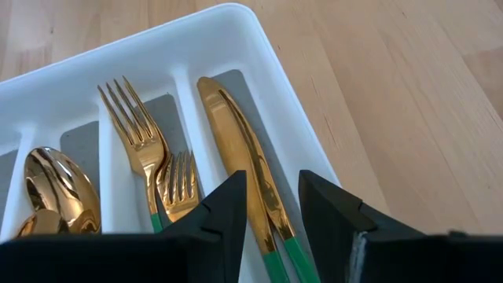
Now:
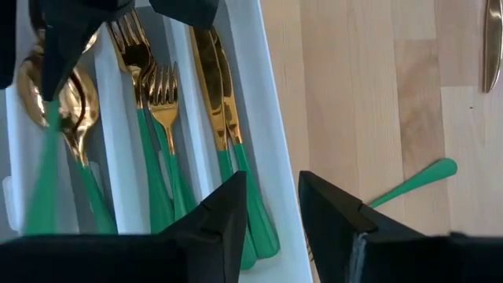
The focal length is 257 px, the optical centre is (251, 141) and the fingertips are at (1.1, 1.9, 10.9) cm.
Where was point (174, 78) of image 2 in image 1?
[192, 165]
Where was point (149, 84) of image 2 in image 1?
[164, 180]
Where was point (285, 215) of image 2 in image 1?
out of view
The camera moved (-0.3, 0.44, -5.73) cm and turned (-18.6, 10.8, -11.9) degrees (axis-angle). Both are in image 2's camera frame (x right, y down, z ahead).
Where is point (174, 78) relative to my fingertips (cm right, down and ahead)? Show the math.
Same point in image 1: (192, 165)
Lens distortion: small
Corrected for the turn = (192, 165) rotated by (18.6, -10.8, 11.9) degrees = (140, 60)
Parallax in x = 140 - 174 = -34 px
Pixels from centre = 140 - 251 = -111 px
Depth = (focal length * move right - pixels from centre * move ahead) / parallax = (257 * (-0.3) - (-111) * (-5.73)) / (-34) = (-77.1 - 636.03) / (-34) = -713.13 / (-34) = 21.0 cm
Right of the camera = (x - centre x) * depth / focal length = (174 - 251) * 21.0 / 257 = -6.3 cm
Down from the camera = (y - centre y) * depth / focal length = (78 - 141) * 21.0 / 257 = -5.1 cm
From the fingertips = (right, down, depth) - fingertips = (-6.3, -5.1, 21.0) - (1.1, 1.9, 10.9) = (-7.4, -7.0, 10.1) cm
Between the fingers? no
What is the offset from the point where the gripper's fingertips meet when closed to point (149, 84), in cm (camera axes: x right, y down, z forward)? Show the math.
Same point in image 1: (164, 180)
Lens distortion: small
Corrected for the turn = (164, 180) rotated by (18.6, -10.8, 11.9) degrees = (106, 69)
Parallax in x = 106 - 149 = -43 px
Pixels from centre = 106 - 251 = -145 px
Depth = (focal length * move right - pixels from centre * move ahead) / parallax = (257 * (-0.3) - (-145) * (-5.73)) / (-43) = (-77.1 - 830.85) / (-43) = -907.95 / (-43) = 21.1 cm
Right of the camera = (x - centre x) * depth / focal length = (149 - 251) * 21.1 / 257 = -8.4 cm
Down from the camera = (y - centre y) * depth / focal length = (84 - 141) * 21.1 / 257 = -4.7 cm
From the fingertips = (right, down, depth) - fingertips = (-8.4, -4.7, 21.1) - (1.1, 1.9, 10.9) = (-9.5, -6.6, 10.2) cm
Between the fingers? no
